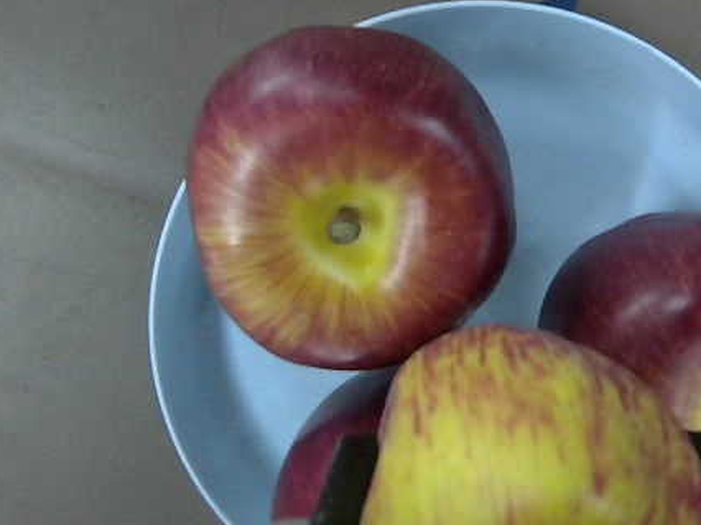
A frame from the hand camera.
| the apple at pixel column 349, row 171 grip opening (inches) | 2.7 |
